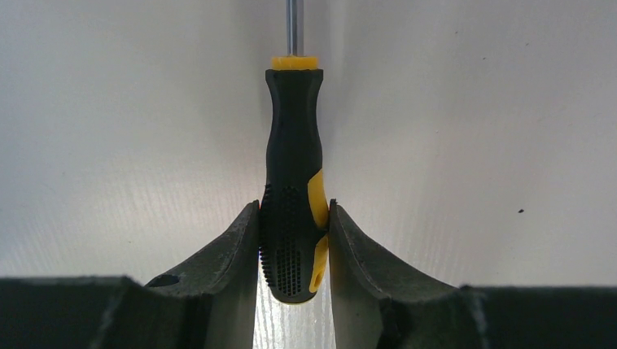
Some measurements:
**distance from camera to the spot at pixel (296,220)? Give it in millimetres. Number only.**
134

**distance from camera to the spot at pixel (465,157)? Give it in millimetres. Number only.**
174

**distance from camera to the spot at pixel (420,133)? Give it in millimetres. Number only.**
167

**distance from camera to the spot at pixel (350,54)? Give it in millimetres. Number only.**
148

**distance from camera to the spot at pixel (99,2)? Give it in millimetres. Number only.**
135

